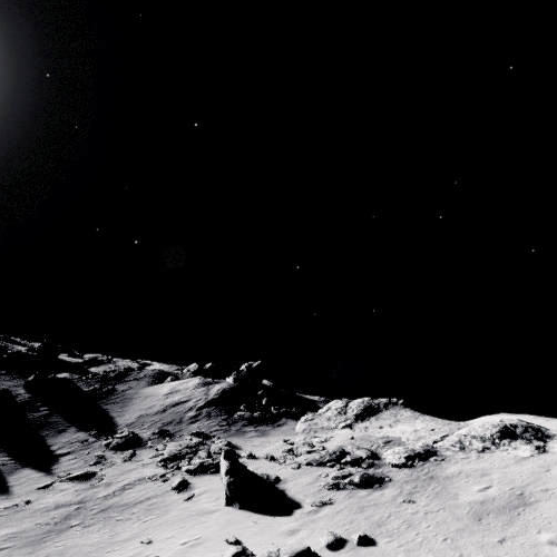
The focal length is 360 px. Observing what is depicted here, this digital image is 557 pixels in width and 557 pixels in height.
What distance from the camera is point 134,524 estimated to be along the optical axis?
1599 cm

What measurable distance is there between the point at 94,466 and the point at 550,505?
25800 millimetres

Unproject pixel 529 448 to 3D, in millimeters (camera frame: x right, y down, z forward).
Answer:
(12594, 8881, 18490)

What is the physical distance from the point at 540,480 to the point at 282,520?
35.0 feet

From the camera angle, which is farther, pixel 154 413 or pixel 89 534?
pixel 154 413

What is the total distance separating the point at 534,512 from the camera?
1220 centimetres

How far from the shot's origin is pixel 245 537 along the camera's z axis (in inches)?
519

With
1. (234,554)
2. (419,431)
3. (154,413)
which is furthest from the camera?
(154,413)

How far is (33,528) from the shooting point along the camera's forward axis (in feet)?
52.8

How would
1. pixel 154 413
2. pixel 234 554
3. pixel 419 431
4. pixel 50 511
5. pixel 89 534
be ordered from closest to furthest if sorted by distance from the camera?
1. pixel 234 554
2. pixel 89 534
3. pixel 50 511
4. pixel 419 431
5. pixel 154 413

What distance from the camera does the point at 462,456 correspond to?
757 inches

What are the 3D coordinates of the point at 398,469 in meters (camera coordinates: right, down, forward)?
(6.11, 10.14, 18.19)

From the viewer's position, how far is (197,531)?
14168mm

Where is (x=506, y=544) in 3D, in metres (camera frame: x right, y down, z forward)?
(6.68, 8.01, 10.47)

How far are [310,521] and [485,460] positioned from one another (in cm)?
1019

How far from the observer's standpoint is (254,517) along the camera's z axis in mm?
14749

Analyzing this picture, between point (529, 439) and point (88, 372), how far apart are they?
4820 centimetres

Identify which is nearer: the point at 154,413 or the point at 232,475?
the point at 232,475

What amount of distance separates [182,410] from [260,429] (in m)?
8.78

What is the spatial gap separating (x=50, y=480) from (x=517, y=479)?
2658cm

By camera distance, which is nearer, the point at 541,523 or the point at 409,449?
the point at 541,523

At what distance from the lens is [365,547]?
1115cm

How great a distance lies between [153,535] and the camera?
14534 millimetres
